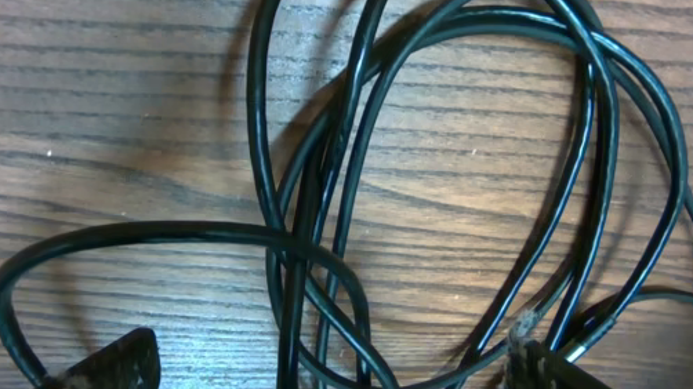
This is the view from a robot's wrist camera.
> How far does pixel (515, 131) lie from the point of view of this shot? Measure in centimetres.
About 16.4 cm from the camera.
> How far does pixel (590, 20) lie from the point of view of this shot? Measure in centimetres.
About 14.8 cm from the camera.
> How far does pixel (421, 117) lie from the point of view of this shot? Measure in centimetres.
About 15.4 cm from the camera.
> How far does pixel (289, 71) lie from the point of view of this shot? Measure in centimetres.
About 14.0 cm from the camera.
> How far does pixel (624, 208) lie from the point of view of this shot? Measure in centimetres.
About 18.5 cm from the camera.
> How far does pixel (628, 178) lie from the point of view of this shot? Measure in centimetres.
About 18.2 cm from the camera.
> Depth of pixel (362, 273) from the viewer? Measure in centimetres.
Pixel (362, 273) sits about 16.1 cm away.
